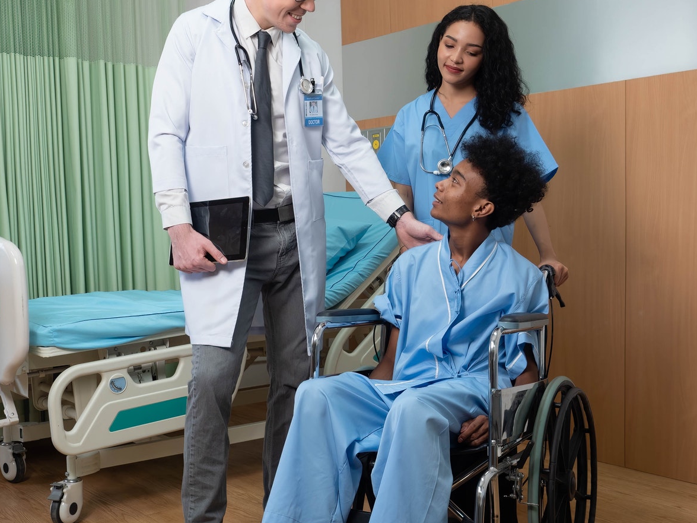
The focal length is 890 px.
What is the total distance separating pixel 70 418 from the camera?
2.82 meters

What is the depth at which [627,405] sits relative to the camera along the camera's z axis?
3196 mm

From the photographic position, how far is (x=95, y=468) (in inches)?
107

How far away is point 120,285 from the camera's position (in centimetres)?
367

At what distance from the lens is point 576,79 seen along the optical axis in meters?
3.32

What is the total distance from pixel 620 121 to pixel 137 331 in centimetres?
181

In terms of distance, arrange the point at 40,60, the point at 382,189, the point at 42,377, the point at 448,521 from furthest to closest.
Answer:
the point at 40,60 > the point at 42,377 > the point at 382,189 > the point at 448,521

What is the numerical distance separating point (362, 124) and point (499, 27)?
1.79m

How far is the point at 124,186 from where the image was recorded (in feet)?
12.0

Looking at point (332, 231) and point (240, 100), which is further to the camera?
point (332, 231)

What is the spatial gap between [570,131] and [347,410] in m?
1.90

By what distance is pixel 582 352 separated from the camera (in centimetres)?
335

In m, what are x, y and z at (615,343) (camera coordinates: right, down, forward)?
(0.95, 0.29, 3.23)

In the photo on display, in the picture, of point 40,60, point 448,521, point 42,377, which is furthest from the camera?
point 40,60

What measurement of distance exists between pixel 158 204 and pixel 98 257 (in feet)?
5.49

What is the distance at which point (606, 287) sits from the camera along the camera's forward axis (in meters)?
3.25

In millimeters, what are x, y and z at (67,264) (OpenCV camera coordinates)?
(-1124, 12, 3511)

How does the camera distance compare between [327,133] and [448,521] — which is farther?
[327,133]

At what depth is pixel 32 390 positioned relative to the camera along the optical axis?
296 cm

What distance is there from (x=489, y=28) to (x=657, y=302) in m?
1.18

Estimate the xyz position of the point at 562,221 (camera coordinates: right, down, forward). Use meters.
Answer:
(0.80, -0.15, 3.38)

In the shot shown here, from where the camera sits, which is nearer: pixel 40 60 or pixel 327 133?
pixel 327 133

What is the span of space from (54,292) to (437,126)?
1.77 meters
